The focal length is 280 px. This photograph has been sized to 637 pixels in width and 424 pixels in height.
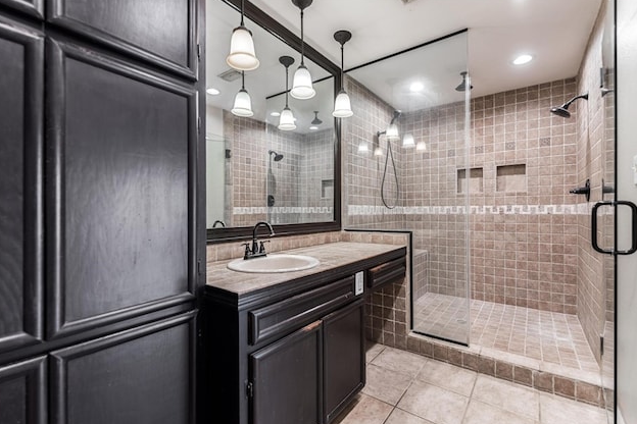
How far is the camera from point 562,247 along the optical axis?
3017mm

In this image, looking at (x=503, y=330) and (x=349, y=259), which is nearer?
(x=349, y=259)

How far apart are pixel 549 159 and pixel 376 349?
9.10ft

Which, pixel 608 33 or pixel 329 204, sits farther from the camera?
pixel 329 204

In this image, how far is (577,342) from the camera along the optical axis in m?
2.29

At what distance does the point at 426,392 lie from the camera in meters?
1.82

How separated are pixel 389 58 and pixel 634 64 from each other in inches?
70.1

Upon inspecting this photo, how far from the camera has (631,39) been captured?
1.22m

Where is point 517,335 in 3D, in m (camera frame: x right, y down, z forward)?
(1.73, 1.08, 2.45)

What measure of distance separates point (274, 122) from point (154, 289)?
1534mm

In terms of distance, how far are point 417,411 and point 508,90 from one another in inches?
137

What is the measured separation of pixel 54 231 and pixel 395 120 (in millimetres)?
2815

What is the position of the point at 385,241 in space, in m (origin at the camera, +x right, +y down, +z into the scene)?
(0.58, 0.25, 2.43)

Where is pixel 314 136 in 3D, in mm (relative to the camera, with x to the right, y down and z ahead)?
(-31, -675, 2507)

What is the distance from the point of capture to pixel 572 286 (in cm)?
298

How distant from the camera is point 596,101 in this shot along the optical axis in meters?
2.03

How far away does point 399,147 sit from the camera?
291cm

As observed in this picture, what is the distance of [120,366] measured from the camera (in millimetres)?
833

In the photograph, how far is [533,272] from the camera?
318 cm

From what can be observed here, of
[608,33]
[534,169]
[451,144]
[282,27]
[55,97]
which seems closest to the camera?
[55,97]

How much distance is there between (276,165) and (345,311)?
1.18 m

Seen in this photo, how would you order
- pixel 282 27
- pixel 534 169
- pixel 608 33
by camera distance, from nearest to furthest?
pixel 608 33
pixel 282 27
pixel 534 169

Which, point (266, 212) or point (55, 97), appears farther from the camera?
point (266, 212)
